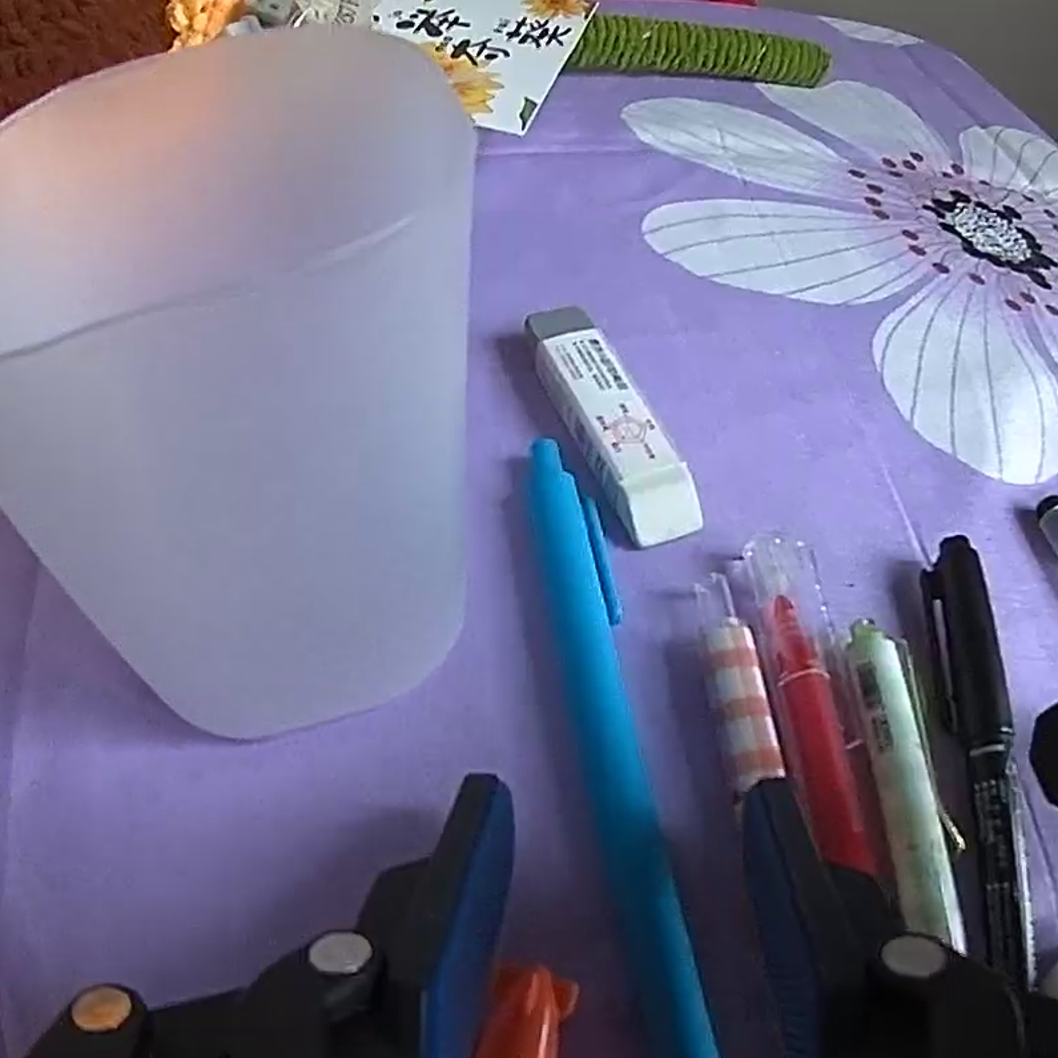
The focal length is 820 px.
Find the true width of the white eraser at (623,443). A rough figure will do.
0.02 metres
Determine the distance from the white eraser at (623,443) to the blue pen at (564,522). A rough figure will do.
0.02 metres
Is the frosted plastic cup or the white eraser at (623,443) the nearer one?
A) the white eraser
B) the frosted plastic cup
B) the frosted plastic cup
